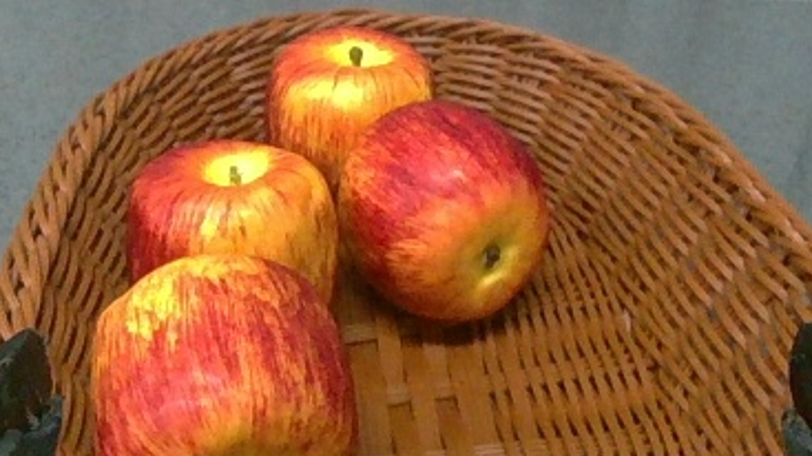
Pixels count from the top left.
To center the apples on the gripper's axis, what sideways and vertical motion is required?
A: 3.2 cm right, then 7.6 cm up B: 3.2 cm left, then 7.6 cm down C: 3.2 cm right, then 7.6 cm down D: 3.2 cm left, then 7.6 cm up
B

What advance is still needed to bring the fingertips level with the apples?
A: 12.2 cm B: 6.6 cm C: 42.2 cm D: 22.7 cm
B

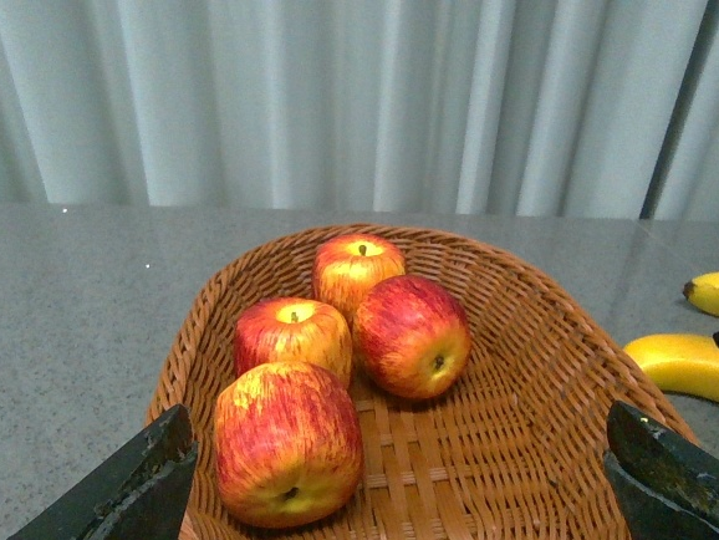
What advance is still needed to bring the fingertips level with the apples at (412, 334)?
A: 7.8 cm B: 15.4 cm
B

